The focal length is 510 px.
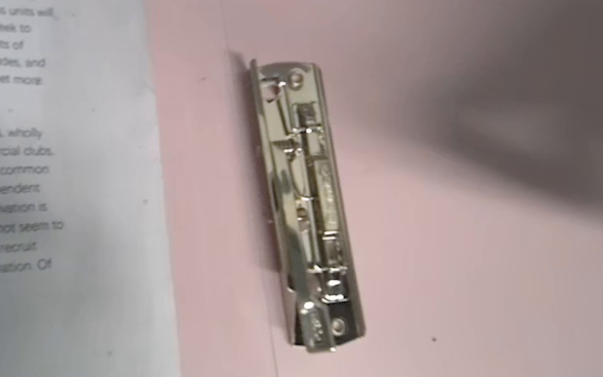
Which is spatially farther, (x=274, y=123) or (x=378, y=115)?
(x=378, y=115)

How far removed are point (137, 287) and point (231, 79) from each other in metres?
0.08

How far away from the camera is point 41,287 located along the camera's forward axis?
13.8 centimetres

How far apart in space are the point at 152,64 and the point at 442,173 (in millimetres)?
124

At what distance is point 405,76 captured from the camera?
0.23 m

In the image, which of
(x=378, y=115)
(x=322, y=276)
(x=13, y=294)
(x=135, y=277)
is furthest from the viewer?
(x=378, y=115)

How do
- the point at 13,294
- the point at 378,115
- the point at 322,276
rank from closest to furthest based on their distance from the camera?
the point at 13,294 → the point at 322,276 → the point at 378,115

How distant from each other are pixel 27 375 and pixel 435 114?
7.18 inches

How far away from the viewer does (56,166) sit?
14.6cm

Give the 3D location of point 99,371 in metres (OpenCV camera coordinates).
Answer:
(-0.059, 0.051, 0.144)

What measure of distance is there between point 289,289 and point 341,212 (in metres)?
0.04

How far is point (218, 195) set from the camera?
0.591ft

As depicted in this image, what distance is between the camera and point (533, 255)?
0.806 feet

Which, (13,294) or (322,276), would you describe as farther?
(322,276)

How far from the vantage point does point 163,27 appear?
0.18m

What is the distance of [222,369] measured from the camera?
16.8 centimetres

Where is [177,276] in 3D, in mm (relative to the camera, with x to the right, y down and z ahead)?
(-40, 27, 164)

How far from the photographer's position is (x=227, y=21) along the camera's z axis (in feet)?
0.65

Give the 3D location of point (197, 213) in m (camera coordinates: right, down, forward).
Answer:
(-0.035, 0.008, 0.173)

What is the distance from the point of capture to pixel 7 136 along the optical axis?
140 mm

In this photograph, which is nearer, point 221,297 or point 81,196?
point 81,196

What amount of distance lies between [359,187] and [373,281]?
0.108 ft
